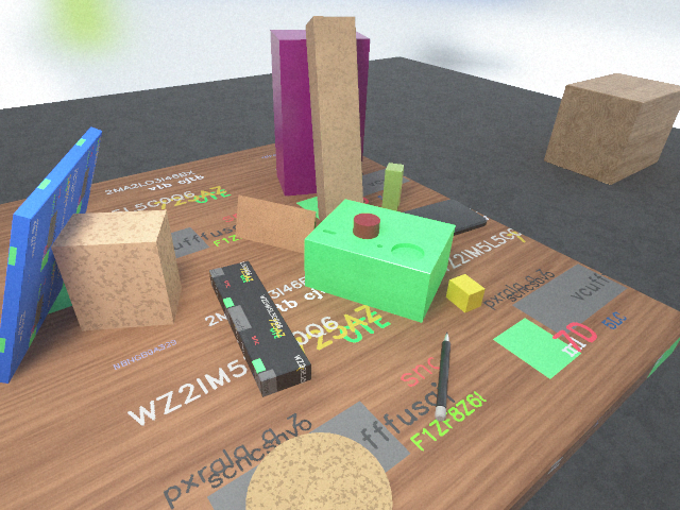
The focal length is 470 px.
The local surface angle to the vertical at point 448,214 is 90°.
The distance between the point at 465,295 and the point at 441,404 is 12.9 cm.
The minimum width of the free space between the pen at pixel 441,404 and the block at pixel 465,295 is 4.0 cm.
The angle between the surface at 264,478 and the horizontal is 0°.
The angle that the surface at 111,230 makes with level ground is 0°.
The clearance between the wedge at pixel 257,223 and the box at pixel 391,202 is 13.2 cm.
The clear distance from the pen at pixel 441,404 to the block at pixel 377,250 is 2.6 cm.
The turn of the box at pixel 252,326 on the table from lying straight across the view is 63°.
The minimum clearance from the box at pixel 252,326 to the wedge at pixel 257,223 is 6.2 cm.
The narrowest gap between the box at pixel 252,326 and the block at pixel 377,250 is 4.6 cm.
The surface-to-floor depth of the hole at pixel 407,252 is 0.5 cm.
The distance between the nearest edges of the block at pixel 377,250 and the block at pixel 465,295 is 1.1 cm.
